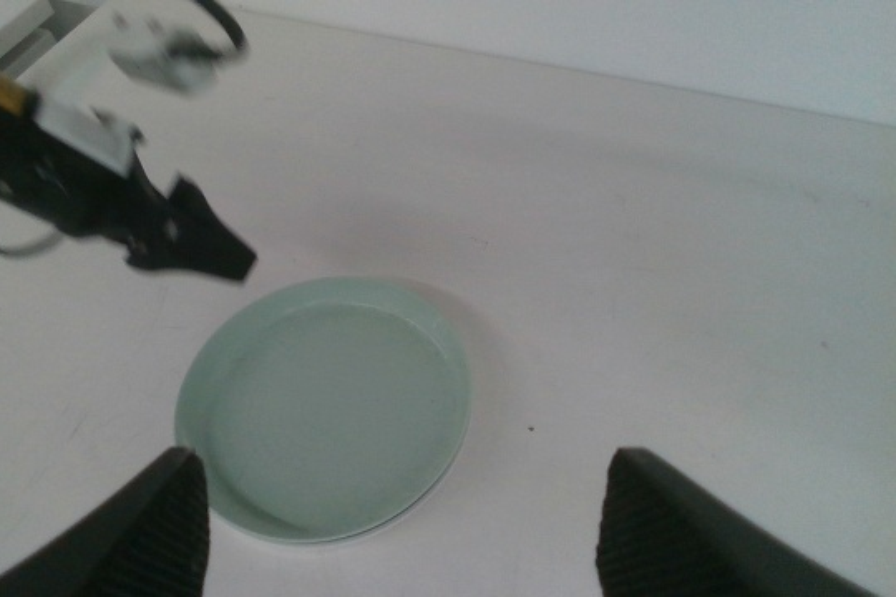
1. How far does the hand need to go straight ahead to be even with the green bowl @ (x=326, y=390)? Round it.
Close to 0.33 m.
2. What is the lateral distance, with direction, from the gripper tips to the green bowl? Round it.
About 0.03 m to the left.
